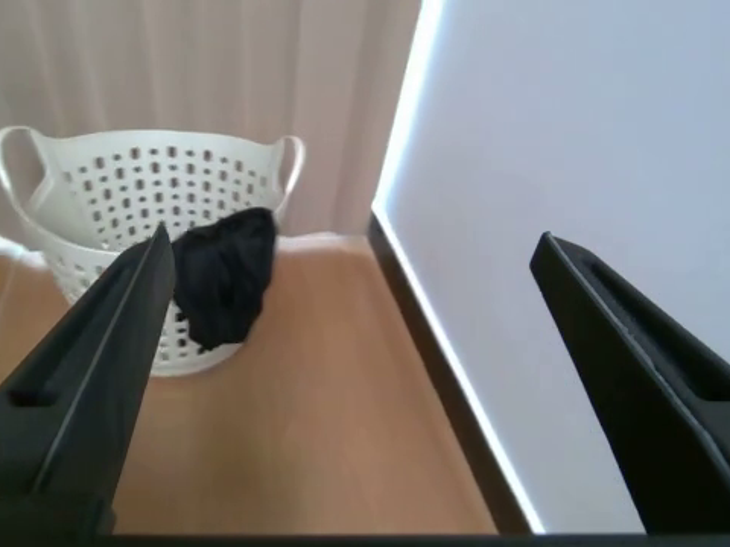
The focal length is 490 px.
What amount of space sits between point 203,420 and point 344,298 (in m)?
0.41

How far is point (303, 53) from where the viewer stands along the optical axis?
0.89 meters

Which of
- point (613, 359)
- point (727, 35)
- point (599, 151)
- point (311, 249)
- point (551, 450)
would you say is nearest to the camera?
point (613, 359)

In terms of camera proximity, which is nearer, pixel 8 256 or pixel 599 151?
pixel 599 151

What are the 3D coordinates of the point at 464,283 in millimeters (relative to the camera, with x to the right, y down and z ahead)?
(164, 17, 847)

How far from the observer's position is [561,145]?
23.89 inches

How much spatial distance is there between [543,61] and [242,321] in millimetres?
507

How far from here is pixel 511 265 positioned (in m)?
0.72

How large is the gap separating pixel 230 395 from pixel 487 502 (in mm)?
462

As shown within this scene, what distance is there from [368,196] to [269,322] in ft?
1.25

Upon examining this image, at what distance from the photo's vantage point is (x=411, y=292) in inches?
40.61

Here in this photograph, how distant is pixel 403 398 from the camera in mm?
933

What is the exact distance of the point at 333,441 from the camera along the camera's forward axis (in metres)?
0.84

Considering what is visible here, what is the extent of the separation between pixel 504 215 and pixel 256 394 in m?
0.52

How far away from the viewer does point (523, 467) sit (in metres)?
0.72

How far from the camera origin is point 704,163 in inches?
17.57

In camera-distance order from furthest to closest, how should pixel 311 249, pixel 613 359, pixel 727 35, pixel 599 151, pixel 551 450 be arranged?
pixel 311 249, pixel 551 450, pixel 599 151, pixel 727 35, pixel 613 359

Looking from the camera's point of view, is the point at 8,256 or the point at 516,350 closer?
the point at 516,350

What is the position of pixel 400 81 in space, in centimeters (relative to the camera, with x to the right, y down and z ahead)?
(6.8, -37.5, 97.4)

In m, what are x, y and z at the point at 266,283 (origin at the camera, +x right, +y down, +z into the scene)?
(-0.138, 0.014, 0.684)

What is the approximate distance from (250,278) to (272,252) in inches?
1.94

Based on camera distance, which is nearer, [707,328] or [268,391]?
[707,328]

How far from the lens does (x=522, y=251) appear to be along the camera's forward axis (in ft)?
2.28
